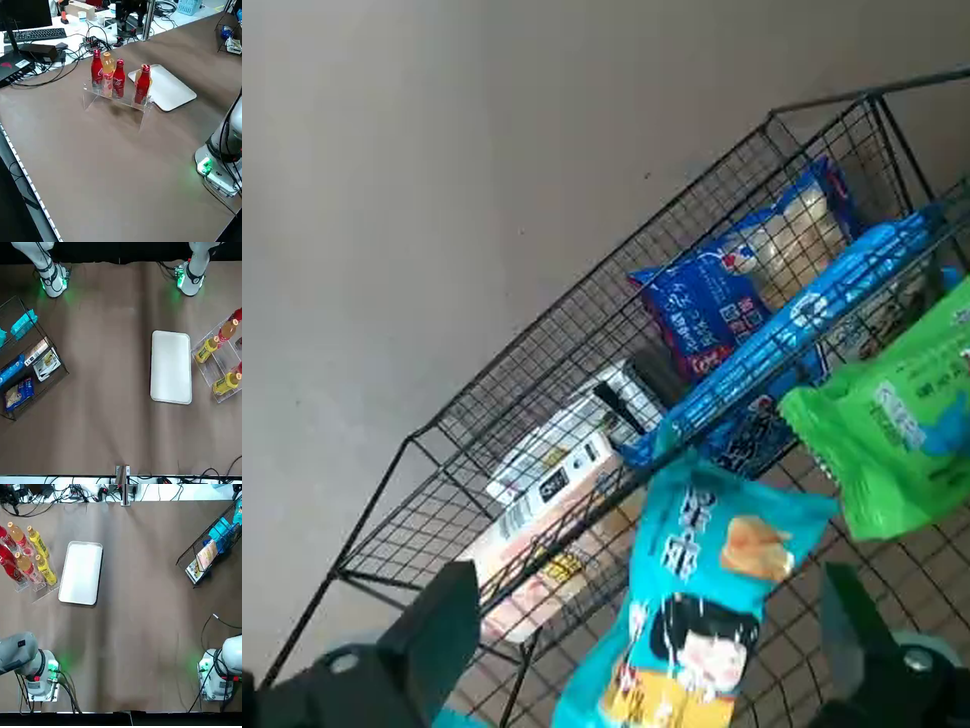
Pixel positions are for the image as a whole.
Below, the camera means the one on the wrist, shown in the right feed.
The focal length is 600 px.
Taken left-right from the claw, the cyan bag at (684, 604) is located 0.8 centimetres to the right.
Aligning the fingers with the cyan bag at (684, 604), as seen in the wrist camera, takes a vertical move of 1.3 centimetres down.
